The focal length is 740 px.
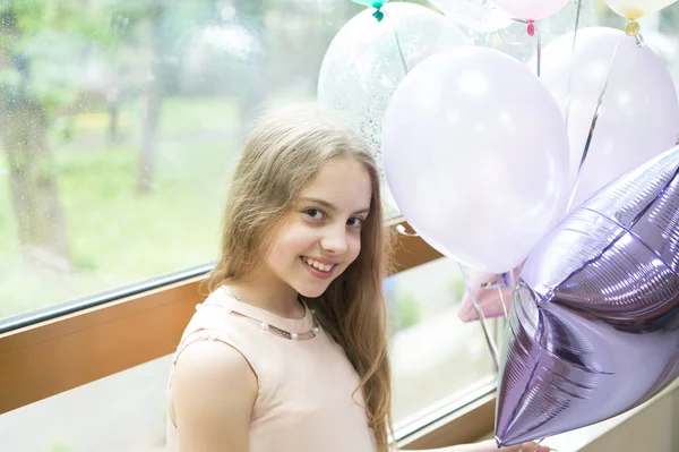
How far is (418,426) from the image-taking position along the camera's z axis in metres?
2.05

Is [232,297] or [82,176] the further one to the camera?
[82,176]

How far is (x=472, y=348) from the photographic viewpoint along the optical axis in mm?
2395

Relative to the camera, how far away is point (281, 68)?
67.3 inches

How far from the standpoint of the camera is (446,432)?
2.04m

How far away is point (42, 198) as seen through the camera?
1.33 m

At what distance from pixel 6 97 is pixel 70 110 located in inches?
4.9

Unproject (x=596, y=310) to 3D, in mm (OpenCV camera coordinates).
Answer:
(322, 106, 928)

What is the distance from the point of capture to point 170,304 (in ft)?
4.65

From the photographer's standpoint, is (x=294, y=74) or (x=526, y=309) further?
(x=294, y=74)

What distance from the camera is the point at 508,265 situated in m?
1.22

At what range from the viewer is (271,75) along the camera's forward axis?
1690mm

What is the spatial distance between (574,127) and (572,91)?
7 cm

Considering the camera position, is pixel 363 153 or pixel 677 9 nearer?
pixel 363 153

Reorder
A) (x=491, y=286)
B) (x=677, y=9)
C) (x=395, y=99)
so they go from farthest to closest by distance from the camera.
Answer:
1. (x=677, y=9)
2. (x=491, y=286)
3. (x=395, y=99)

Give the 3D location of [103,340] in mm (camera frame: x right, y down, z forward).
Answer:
(-419, 203, 1317)

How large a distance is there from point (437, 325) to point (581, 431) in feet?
1.68

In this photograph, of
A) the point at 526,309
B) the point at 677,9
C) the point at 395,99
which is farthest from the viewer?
the point at 677,9

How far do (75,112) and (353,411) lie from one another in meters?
0.73

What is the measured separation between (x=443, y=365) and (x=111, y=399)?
1.11 metres

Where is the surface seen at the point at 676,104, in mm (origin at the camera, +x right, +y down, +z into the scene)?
(615, -221, 1357)

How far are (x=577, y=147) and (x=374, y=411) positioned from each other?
1.93 ft

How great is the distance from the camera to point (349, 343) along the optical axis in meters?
1.32
